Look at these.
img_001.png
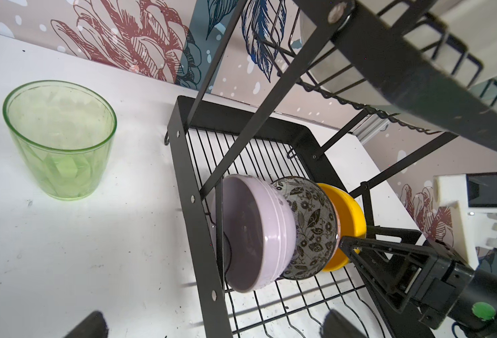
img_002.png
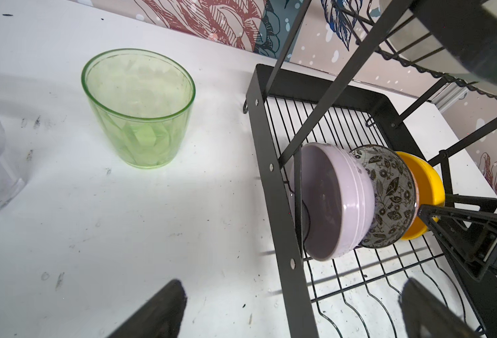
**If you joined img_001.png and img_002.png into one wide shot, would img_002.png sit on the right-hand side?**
no

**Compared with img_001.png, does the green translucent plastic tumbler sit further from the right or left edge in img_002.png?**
left

